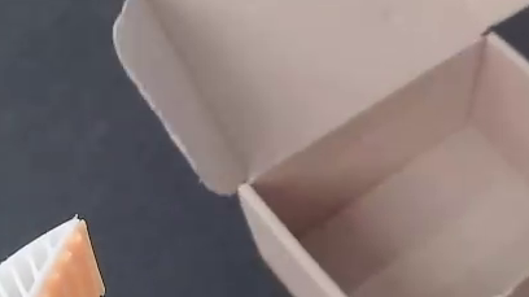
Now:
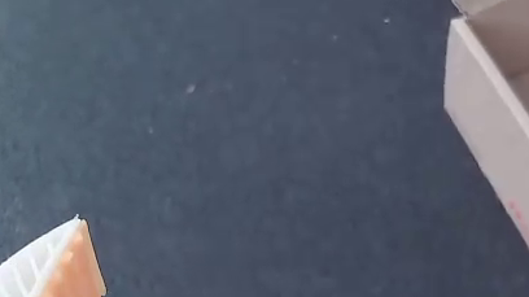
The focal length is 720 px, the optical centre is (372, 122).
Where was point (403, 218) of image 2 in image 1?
out of view
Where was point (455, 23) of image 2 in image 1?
[242, 189]
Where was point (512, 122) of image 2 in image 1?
[307, 274]
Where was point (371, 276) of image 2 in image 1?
out of view
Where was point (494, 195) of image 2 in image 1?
out of view
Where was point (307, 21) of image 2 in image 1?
[131, 189]
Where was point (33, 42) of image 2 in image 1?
out of view
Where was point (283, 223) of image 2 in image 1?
out of view
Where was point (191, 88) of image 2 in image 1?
hidden
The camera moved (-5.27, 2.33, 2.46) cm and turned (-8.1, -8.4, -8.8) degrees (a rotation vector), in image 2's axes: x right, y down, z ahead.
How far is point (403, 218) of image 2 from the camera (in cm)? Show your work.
Match in image 1: out of view, so can't triangulate
Depth by eye ≈ 39.0 cm
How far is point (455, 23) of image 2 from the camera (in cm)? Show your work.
Match in image 1: (242, 189)
Lens distortion: small
Corrected for the turn = (242, 189) rotated by (8.1, 8.4, 8.8) degrees = (348, 75)
Parallax in x = 348 - 455 = -107 px
Pixels from centre = 348 - 372 = -24 px
Depth = (focal length * move right - pixels from centre * move ahead) / parallax = (720 * (-5.27) - (-24) * 2.46) / (-107) = (-3794.4 - (-59.04)) / (-107) = -3735.36 / (-107) = 34.9 cm
